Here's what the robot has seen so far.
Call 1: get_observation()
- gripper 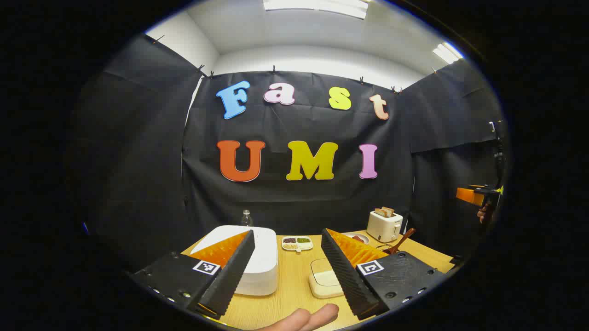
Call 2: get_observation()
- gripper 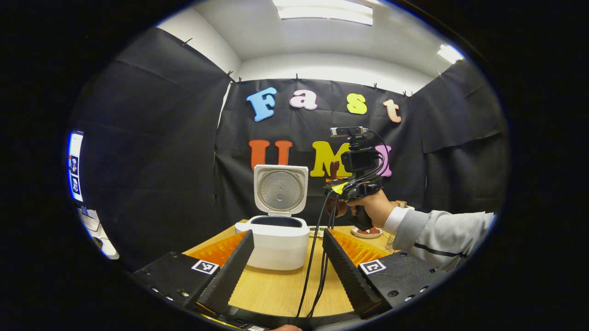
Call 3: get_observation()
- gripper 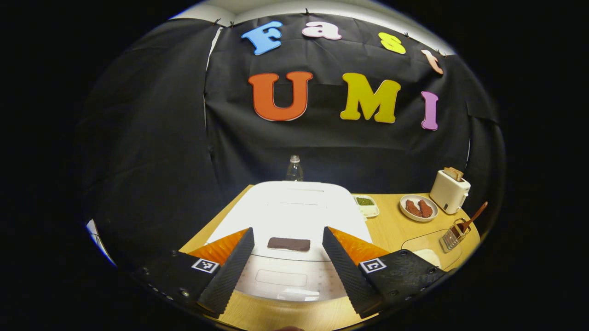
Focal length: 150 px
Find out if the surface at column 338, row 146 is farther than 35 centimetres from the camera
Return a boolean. true
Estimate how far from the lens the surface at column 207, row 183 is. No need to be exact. 75 centimetres
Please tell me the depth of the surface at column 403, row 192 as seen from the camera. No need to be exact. 73 centimetres
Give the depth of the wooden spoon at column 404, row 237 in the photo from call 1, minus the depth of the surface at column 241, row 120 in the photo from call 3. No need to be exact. -37 centimetres
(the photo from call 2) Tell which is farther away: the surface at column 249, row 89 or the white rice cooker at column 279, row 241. the surface at column 249, row 89
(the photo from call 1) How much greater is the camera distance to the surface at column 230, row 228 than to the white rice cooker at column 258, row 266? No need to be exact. 22 centimetres
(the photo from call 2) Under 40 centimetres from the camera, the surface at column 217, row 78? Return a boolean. false
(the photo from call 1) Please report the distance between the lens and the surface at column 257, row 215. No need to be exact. 89 centimetres
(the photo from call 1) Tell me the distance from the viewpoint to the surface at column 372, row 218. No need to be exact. 66 centimetres
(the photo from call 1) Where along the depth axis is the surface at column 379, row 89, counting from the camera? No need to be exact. 94 centimetres
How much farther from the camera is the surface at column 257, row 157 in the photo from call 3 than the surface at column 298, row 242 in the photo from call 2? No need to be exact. 43 centimetres
